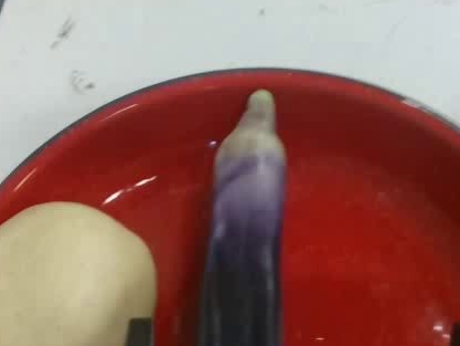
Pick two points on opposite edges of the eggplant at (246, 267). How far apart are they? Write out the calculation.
Physical size ≈ 2.7 cm
Edge pixels: (205, 269), (279, 267)
Size in the image = sqrt((279 - 205)^2 + (269 - 267)^2) = 74 px
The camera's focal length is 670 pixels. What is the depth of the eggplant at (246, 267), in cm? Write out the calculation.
Depth = focal length * physical size / size in the image = 670 * 2.7 / 74 = 24.4 cm
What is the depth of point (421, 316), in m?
0.258
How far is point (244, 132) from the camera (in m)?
0.268
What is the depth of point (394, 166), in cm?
27.1
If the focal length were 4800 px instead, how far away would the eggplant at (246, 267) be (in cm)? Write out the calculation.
Depth = focal length * physical size / size in the image = 4800 * 2.7 / 74 = 175.1 cm
